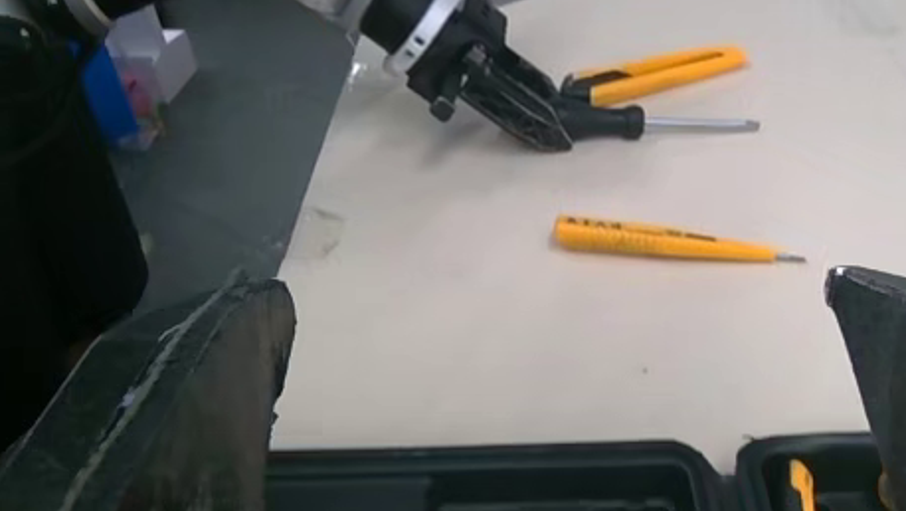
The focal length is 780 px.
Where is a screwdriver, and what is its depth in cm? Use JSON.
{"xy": [588, 234], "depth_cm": 38.5}
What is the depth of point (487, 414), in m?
0.311
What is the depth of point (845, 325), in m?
0.097
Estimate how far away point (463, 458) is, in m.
0.274
